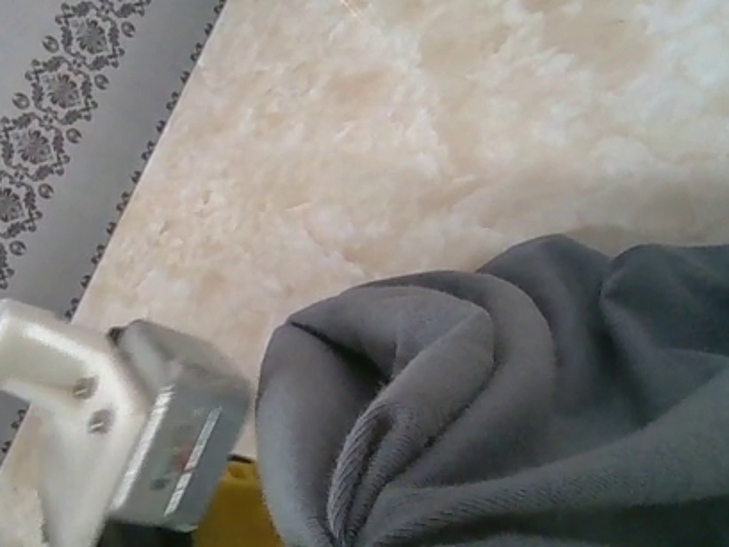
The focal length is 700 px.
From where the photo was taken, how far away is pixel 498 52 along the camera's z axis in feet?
1.50

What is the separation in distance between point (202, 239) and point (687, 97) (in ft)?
1.15

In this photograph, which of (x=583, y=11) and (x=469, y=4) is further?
(x=469, y=4)

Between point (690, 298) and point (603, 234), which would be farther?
point (603, 234)

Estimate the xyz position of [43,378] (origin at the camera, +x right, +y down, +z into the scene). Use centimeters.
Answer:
(-7.9, 2.6, 16.9)

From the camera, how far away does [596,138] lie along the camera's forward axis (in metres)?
0.39

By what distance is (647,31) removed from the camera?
1.314 ft

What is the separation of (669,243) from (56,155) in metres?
0.55

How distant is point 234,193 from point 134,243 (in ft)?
0.38

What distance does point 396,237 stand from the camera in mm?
440

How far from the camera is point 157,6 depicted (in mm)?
713

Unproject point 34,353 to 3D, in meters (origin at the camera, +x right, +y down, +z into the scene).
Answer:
(-0.081, 0.020, 0.167)

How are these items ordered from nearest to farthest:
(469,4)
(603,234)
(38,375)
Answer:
(38,375), (603,234), (469,4)

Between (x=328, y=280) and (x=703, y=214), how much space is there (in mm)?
220

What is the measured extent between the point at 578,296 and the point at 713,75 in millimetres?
150

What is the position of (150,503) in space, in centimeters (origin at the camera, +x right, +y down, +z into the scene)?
(-5.2, 5.5, 16.3)

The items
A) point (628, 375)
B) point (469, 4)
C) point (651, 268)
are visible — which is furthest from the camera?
point (469, 4)

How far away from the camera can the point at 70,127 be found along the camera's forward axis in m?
0.66

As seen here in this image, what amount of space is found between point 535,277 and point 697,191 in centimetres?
9.6

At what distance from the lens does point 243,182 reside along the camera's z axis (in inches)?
21.76

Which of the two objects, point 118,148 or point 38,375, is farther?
point 118,148

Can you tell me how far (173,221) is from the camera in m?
0.59

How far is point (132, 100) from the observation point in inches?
27.79
